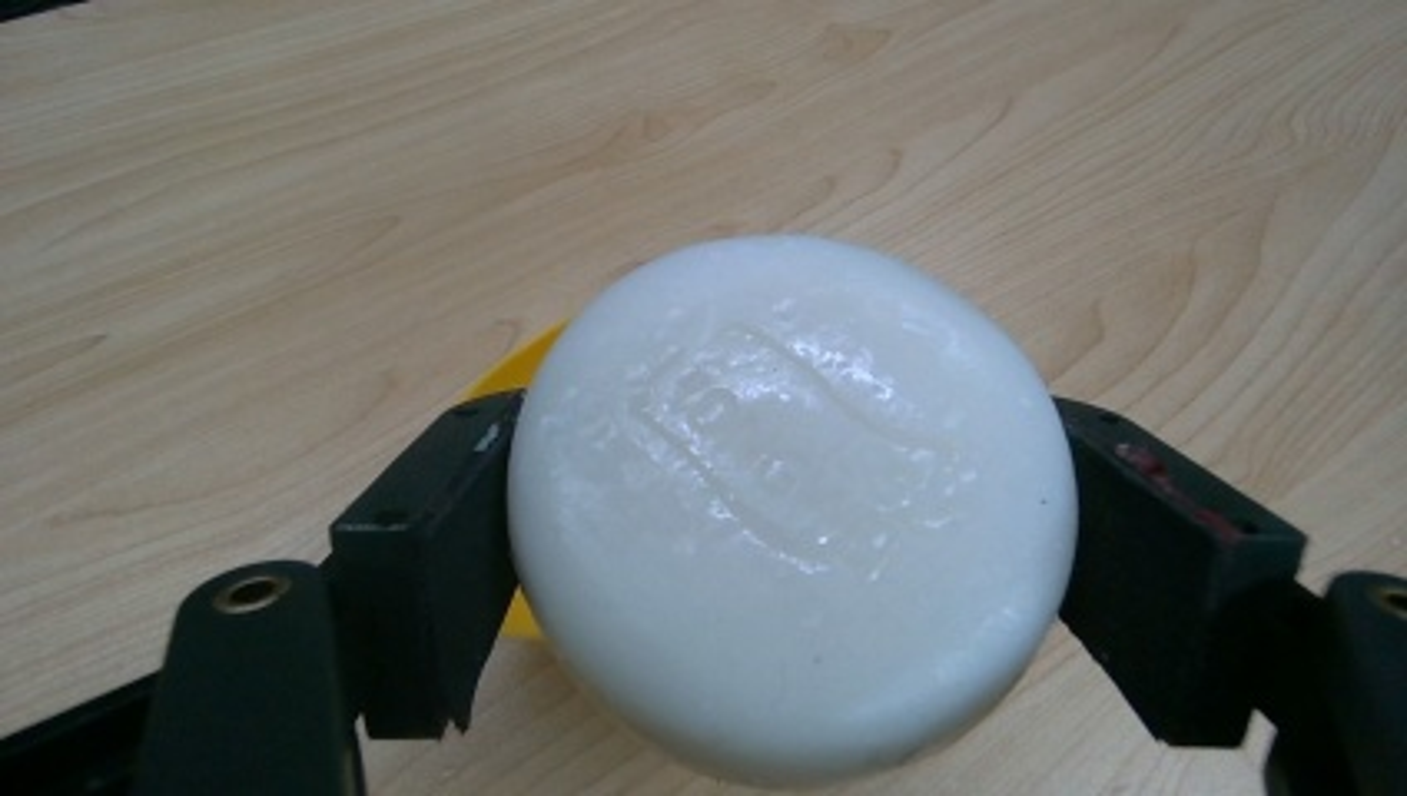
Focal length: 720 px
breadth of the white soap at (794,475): 5.9 centimeters.
